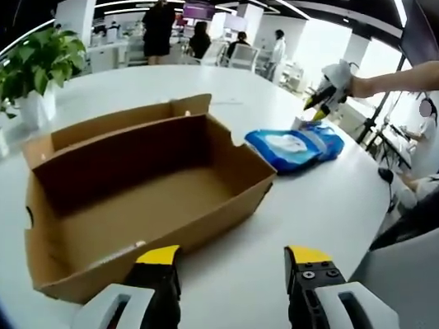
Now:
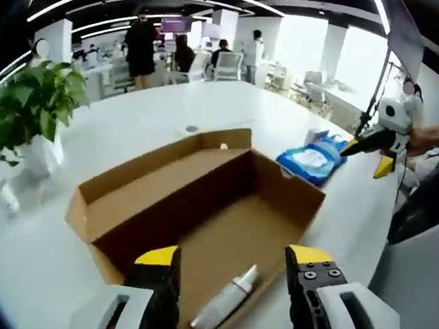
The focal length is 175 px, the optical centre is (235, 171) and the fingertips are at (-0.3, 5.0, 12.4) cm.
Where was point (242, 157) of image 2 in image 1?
[194, 119]
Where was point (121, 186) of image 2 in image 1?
[87, 139]
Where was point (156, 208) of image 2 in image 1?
[96, 148]
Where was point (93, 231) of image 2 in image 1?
[39, 163]
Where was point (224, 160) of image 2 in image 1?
[173, 118]
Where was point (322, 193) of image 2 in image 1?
[271, 168]
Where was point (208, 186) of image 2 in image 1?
[156, 142]
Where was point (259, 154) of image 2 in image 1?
[213, 119]
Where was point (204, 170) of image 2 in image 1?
[148, 124]
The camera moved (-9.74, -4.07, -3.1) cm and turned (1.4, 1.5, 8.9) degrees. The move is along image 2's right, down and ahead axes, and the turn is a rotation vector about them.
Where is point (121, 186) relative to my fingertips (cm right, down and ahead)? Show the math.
In image 1: (87, 139)
Lens distortion: too large to triangulate
Depth by eye ≈ 28.1 cm
Right of the camera ≈ -21.7 cm
Down from the camera ≈ 2.9 cm
From the fingertips = (right, down, depth) − fingertips = (-21.7, 2.9, 28.1) − (-0.3, 5.0, 12.4) = (-21.4, -2.1, 15.7) cm
Between the fingers? no
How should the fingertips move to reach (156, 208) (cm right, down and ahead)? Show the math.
In image 1: (96, 148)
Lens distortion: too large to triangulate
Depth by eye ≈ 19.8 cm
Right of the camera ≈ -9.7 cm
Down from the camera ≈ 4.5 cm
From the fingertips = (right, down, depth) − fingertips = (-9.7, 4.5, 19.8) − (-0.3, 5.0, 12.4) = (-9.4, -0.5, 7.4) cm
Between the fingers? no
